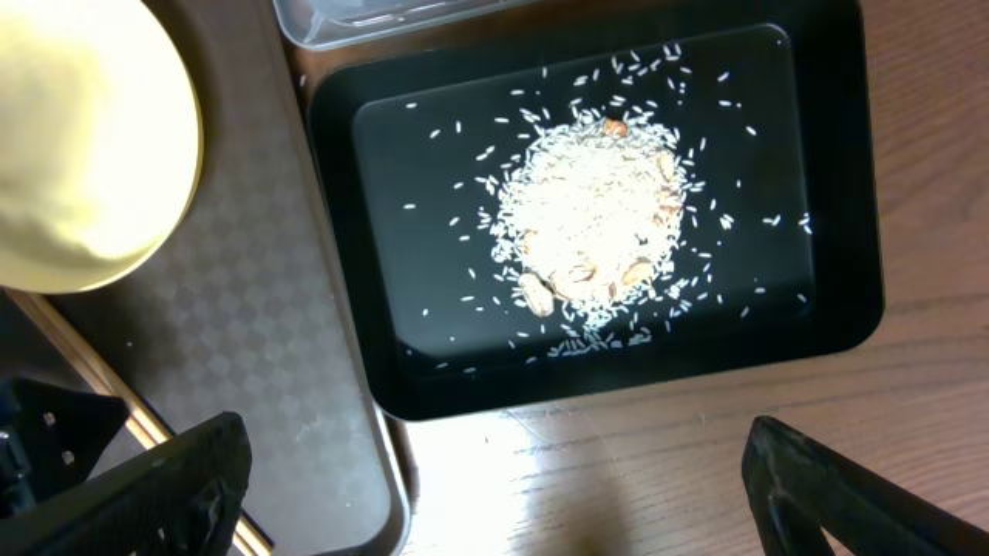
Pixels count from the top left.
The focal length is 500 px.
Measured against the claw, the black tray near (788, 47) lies right.
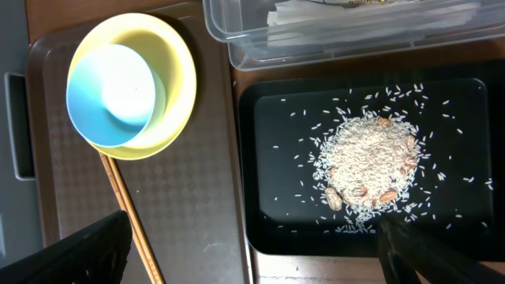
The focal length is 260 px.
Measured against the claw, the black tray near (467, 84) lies right.
